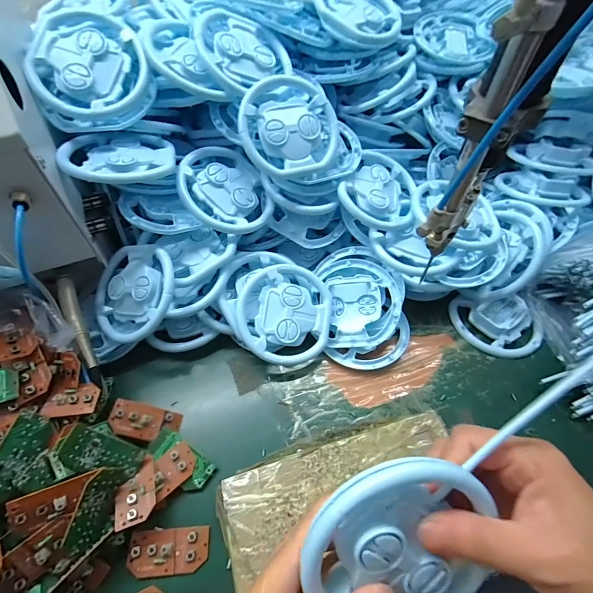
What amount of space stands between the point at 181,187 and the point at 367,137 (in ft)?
0.865

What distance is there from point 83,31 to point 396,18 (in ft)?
1.102

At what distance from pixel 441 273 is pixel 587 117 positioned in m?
0.253

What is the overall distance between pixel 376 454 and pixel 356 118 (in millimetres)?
395

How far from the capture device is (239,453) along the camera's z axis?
0.305 m

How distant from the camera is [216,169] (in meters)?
0.359

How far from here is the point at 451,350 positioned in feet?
1.242

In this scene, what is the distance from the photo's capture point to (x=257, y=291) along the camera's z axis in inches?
14.09

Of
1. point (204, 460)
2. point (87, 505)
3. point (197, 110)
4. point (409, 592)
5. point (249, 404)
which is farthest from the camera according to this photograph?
point (197, 110)

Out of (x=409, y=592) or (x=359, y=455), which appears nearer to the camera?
(x=409, y=592)

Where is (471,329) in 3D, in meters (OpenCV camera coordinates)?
(0.206, 0.040, 0.390)

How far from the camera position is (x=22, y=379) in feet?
0.899

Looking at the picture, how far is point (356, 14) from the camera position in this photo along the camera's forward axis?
381 mm

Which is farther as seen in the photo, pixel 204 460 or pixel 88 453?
pixel 204 460

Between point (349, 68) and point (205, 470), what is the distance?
45.9cm

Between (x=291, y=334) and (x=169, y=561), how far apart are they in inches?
8.23

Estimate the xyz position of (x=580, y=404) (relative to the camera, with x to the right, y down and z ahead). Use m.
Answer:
(0.282, 0.108, 0.328)

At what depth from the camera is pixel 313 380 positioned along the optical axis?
35.1 cm

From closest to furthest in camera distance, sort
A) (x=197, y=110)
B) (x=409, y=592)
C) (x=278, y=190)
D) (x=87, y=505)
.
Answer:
(x=409, y=592), (x=87, y=505), (x=278, y=190), (x=197, y=110)

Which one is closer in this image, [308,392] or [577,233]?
[308,392]

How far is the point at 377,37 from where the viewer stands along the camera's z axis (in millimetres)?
387

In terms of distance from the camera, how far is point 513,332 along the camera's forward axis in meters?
0.378

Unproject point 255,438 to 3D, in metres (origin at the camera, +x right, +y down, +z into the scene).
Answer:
(-0.039, 0.135, 0.313)
